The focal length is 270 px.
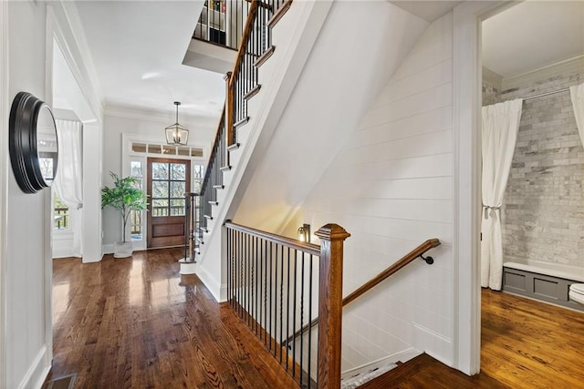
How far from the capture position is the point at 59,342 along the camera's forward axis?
219 centimetres

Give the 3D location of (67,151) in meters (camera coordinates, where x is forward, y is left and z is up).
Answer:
(4.86, 4.01, 0.77)

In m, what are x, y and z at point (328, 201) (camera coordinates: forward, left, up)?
(3.08, -0.42, -0.08)

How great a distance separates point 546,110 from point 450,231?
2873 mm

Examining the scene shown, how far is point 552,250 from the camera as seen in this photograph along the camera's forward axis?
3.32 metres

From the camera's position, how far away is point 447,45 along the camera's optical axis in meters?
1.91

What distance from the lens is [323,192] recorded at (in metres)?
3.15

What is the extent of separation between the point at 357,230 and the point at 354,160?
0.70 m

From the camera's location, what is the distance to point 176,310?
2.80 meters

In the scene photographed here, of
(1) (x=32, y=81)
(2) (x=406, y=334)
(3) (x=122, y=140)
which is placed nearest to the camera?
(1) (x=32, y=81)

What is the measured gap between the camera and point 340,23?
67.1 inches

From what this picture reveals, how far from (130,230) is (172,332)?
389cm

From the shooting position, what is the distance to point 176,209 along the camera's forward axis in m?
6.07

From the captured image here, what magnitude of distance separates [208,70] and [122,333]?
3.33m

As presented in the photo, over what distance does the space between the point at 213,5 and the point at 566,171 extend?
5.16 metres

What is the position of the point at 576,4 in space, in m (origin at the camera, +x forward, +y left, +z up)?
(2.33, -2.44, 1.64)

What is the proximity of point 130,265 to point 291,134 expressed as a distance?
3840mm

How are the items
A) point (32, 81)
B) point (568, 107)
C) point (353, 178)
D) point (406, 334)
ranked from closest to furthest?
point (32, 81)
point (406, 334)
point (353, 178)
point (568, 107)

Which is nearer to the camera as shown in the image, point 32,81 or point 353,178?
point 32,81

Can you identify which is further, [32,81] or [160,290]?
[160,290]

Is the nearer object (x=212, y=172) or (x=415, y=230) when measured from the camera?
(x=415, y=230)

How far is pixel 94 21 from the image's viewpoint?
2719 millimetres

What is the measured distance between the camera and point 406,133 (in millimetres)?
2189
